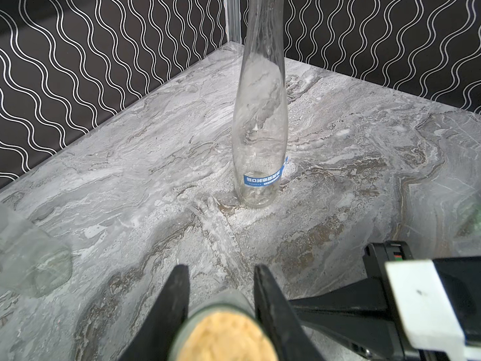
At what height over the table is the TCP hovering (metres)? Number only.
0.232
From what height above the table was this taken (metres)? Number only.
0.336
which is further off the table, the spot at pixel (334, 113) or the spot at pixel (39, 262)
spot at pixel (39, 262)
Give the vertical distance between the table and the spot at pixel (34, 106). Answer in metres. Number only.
0.087
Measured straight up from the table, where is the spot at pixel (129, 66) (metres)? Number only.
0.067
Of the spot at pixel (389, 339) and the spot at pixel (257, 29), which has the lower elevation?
spot at pixel (389, 339)
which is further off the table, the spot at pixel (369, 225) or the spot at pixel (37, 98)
spot at pixel (37, 98)
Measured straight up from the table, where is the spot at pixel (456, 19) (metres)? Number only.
0.138
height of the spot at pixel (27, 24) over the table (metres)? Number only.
0.212
